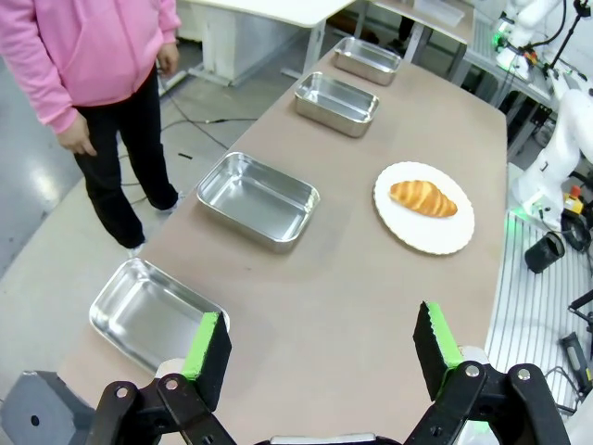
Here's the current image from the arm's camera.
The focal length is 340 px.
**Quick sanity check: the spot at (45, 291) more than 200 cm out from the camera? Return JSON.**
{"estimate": false}

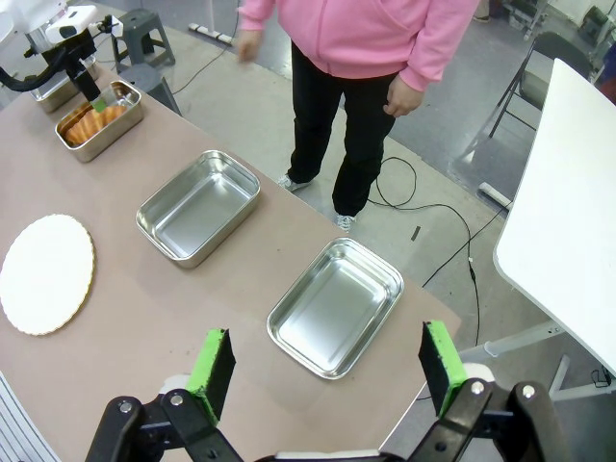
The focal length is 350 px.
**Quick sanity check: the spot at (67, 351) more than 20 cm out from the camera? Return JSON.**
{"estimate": true}

